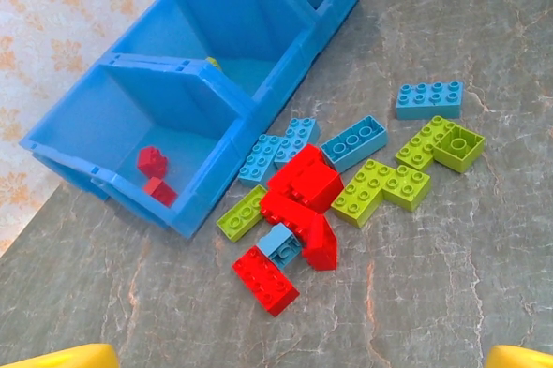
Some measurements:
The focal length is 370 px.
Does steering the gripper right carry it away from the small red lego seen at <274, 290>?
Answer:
yes
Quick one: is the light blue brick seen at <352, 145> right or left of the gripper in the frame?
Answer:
right
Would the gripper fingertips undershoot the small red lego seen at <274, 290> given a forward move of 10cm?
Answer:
yes
